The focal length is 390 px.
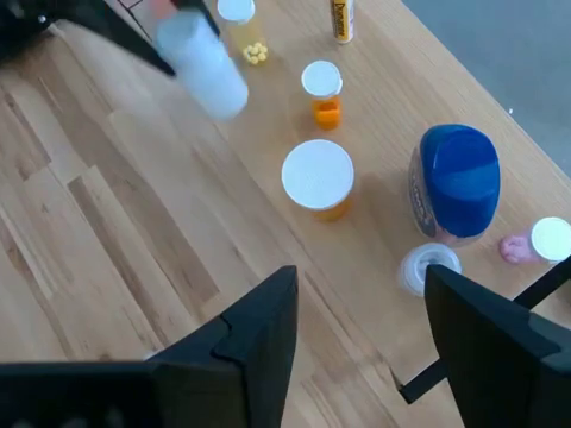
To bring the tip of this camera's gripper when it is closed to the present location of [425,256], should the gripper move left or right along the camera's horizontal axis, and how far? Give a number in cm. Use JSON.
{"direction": "right", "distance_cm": 6.2}

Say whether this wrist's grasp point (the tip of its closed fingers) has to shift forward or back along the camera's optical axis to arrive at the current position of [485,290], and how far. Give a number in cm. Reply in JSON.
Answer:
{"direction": "back", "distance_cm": 2.5}

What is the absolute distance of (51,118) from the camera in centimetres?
54.1

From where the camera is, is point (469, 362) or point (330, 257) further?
point (330, 257)

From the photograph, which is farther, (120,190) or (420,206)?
(120,190)

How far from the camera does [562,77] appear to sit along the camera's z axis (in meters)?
1.258

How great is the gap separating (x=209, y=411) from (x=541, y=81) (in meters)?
1.609

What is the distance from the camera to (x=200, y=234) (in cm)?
47.4

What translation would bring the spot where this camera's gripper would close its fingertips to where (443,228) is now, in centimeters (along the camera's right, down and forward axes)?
(7.1, -1.0, 11.3)

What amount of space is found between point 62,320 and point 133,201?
0.160 meters

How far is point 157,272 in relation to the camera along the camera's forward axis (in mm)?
473

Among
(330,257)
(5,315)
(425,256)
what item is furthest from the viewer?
(5,315)

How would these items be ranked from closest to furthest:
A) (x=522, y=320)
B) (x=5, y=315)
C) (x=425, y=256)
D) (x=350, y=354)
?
1. (x=522, y=320)
2. (x=425, y=256)
3. (x=350, y=354)
4. (x=5, y=315)

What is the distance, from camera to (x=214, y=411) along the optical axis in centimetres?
5.0

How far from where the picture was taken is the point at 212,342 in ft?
0.215

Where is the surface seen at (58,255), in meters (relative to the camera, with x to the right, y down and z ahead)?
(-0.272, 0.050, 0.499)

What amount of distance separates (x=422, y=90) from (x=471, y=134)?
0.392ft

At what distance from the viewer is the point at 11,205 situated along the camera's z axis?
0.525 m

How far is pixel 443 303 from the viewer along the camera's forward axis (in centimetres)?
8.9

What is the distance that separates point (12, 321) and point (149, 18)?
384mm

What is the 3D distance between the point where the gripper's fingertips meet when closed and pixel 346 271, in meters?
0.185

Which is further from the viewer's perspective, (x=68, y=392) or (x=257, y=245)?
(x=257, y=245)

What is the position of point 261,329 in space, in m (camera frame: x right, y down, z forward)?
(-0.004, 0.021, 0.069)

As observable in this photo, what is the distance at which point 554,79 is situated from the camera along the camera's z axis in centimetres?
126.3

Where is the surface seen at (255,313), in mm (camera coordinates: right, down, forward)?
(-6, 19, 77)

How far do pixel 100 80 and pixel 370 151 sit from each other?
0.412 meters

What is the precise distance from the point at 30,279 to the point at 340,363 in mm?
384
